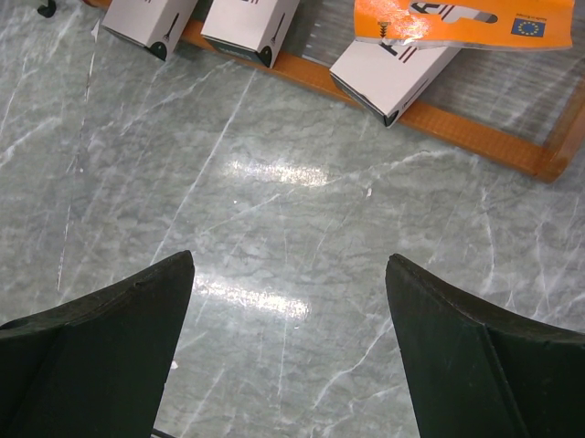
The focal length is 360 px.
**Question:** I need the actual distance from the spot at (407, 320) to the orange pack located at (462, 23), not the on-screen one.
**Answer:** 0.100 metres

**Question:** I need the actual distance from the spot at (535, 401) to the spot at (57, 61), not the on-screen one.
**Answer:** 0.541 metres

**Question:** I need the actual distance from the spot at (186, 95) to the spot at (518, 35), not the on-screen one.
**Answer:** 0.326 metres

